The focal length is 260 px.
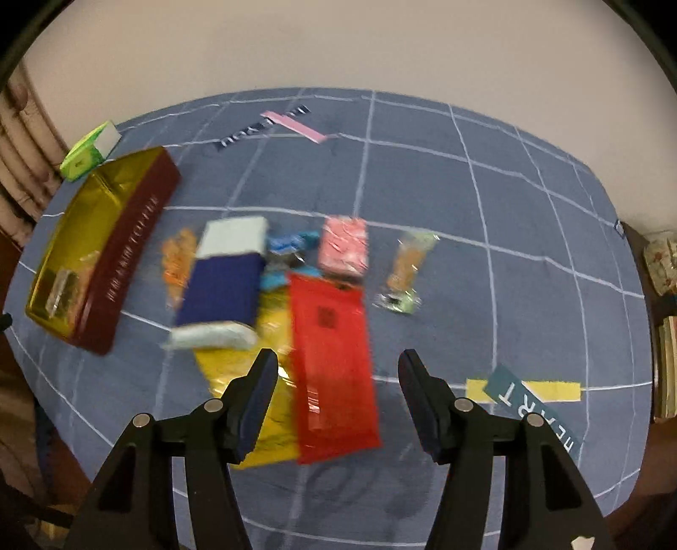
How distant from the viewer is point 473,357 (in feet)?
0.558

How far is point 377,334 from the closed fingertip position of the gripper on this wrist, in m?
0.059

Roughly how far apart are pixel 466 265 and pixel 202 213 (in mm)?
258

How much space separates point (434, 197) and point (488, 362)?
6.35 inches

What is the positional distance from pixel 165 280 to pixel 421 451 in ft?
0.771

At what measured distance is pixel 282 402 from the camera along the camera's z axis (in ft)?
0.441

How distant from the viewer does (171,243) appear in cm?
20.3

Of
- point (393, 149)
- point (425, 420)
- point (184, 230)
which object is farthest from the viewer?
point (393, 149)

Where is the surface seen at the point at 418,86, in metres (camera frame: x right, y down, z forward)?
(0.132, -0.328, 0.316)

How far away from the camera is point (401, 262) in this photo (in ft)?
0.631

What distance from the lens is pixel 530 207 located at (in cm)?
23.3

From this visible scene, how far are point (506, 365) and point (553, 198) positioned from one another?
0.819ft

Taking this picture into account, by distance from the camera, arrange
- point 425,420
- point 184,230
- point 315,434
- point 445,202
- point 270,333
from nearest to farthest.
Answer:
point 425,420 → point 315,434 → point 270,333 → point 184,230 → point 445,202

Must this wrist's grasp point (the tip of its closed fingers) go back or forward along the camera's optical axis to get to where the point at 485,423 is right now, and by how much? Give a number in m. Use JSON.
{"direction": "back", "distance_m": 0.067}

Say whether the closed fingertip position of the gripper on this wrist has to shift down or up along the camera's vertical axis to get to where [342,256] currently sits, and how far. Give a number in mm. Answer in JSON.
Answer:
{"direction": "up", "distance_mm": 59}

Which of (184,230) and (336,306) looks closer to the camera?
(336,306)

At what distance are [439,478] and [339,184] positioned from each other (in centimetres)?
26.5

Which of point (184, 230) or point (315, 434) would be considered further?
point (184, 230)

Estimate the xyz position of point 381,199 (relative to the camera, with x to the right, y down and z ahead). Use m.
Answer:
(0.042, -0.084, 0.233)

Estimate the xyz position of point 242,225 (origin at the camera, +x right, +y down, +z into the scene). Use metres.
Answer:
(-0.077, -0.051, 0.197)

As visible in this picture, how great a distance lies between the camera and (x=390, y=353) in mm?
175

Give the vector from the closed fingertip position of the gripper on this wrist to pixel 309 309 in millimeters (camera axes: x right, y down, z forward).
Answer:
(-17, -24, 18)

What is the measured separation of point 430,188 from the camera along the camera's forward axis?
0.787ft

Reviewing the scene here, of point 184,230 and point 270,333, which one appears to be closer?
point 270,333

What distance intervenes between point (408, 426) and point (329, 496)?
7.3 centimetres

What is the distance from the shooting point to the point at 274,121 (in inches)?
11.86

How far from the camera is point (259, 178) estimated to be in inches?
9.87
